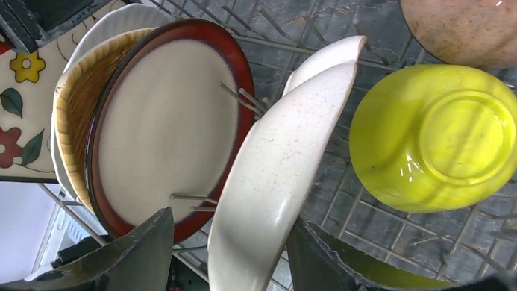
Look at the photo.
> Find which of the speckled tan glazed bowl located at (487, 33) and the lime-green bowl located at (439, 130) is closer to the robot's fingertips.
the lime-green bowl
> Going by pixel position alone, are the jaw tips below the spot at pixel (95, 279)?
no
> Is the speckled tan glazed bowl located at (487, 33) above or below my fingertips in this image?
above
